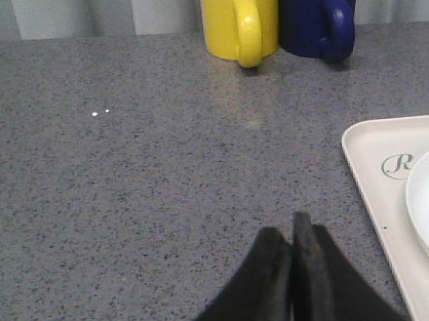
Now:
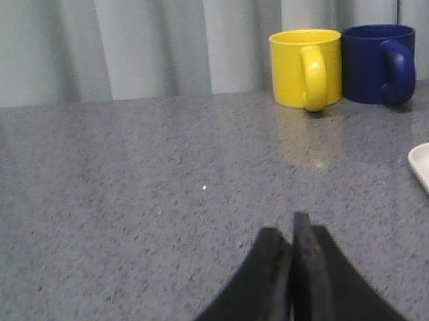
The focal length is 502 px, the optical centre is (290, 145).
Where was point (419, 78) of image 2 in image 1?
[359, 24]
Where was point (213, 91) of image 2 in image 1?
[138, 32]
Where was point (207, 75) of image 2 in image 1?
[130, 10]
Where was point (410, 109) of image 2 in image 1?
[347, 66]
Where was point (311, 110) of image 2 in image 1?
[244, 66]
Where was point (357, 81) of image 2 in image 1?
[294, 33]
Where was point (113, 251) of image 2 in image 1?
[27, 264]
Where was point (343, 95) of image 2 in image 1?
[279, 45]
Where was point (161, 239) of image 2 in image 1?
[80, 246]
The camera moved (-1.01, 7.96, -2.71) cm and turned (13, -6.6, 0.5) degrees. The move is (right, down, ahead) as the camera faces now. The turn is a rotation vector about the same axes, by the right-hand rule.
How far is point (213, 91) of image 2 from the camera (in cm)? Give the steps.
Same point in image 1: (138, 32)
Lens distortion: small
Corrected for the turn = (138, 32) rotated by (-13, 6.6, -0.5) degrees = (202, 150)
Disparity in y = 150 − 91 = 59 px
Pixels from centre = 150 − 145 = 5 px
Depth = (focal length × move down − pixels from centre × move ahead) ÷ disparity = (502 × 7.96 − 5 × (-2.71)) ÷ 59 = (3995.92 − (-13.55)) ÷ 59 = 4009.47 ÷ 59 = 68.0 cm
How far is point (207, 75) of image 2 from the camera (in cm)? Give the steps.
Same point in image 1: (130, 10)
Lens distortion: small
Corrected for the turn = (130, 10) rotated by (-13, 6.6, -0.5) degrees = (195, 130)
Disparity in y = 130 − 75 = 55 px
Pixels from centre = 130 − 145 = -15 px
Depth = (focal length × move down − pixels from centre × move ahead) ÷ disparity = (502 × 7.96 − (-15) × (-2.71)) ÷ 55 = (3995.92 − 40.65) ÷ 55 = 3955.27 ÷ 55 = 71.9 cm
